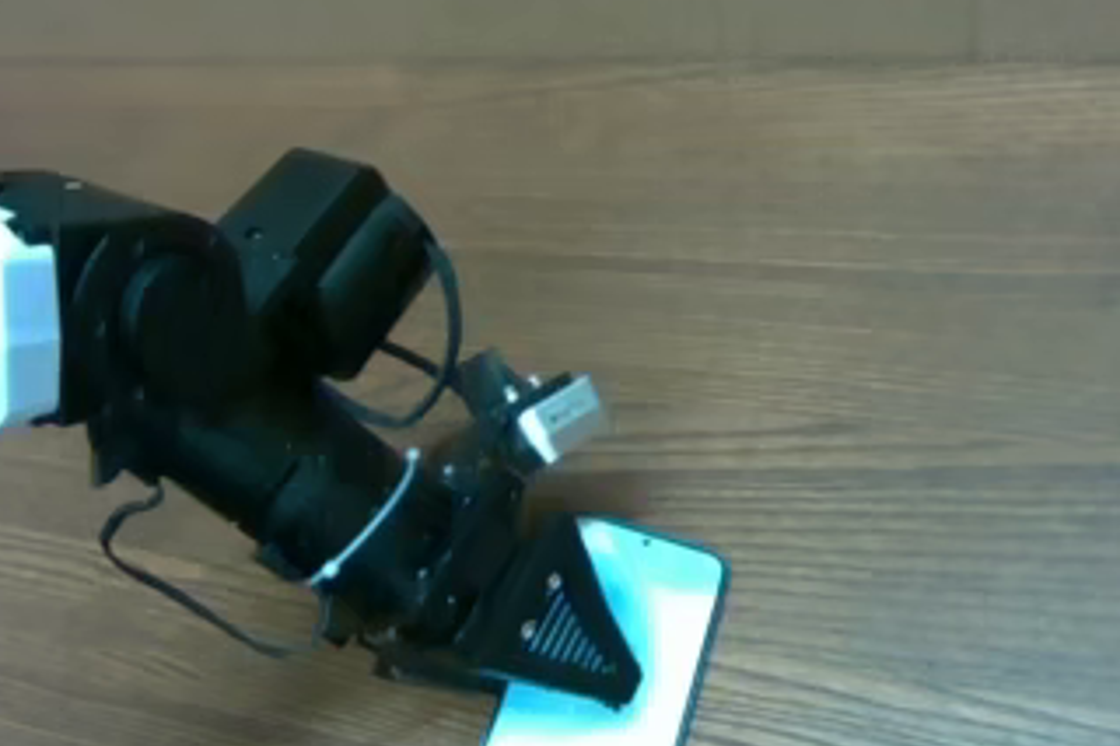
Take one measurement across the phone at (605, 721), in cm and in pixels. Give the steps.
True size: about 7.7 cm
Endpoints: (505, 691), (680, 744)
Size in pixels = sqrt((680 - 505)^2 + (744 - 691)^2) = 183 px
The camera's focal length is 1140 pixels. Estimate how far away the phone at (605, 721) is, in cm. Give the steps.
Depth = focal length * true size / size in pixels = 1140 * 7.7 / 183 = 48.0 cm
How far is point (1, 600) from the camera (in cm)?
58.5
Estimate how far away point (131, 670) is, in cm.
54.3
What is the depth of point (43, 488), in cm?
62.1
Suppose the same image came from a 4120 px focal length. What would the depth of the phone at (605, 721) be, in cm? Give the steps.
Depth = focal length * true size / size in pixels = 4120 * 7.7 / 183 = 173.4 cm
